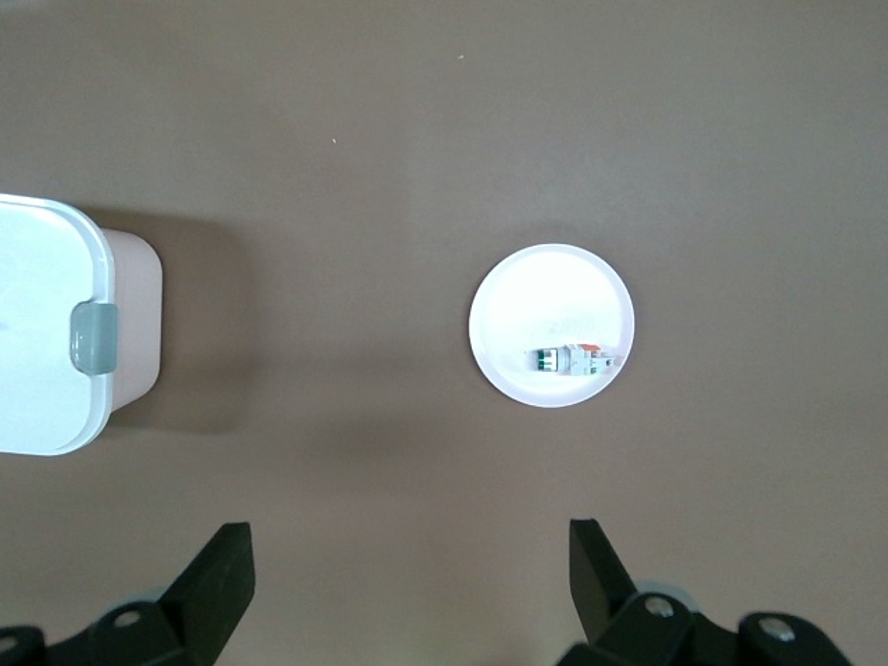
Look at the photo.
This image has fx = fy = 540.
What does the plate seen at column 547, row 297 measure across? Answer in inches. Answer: approximately 7.2 inches
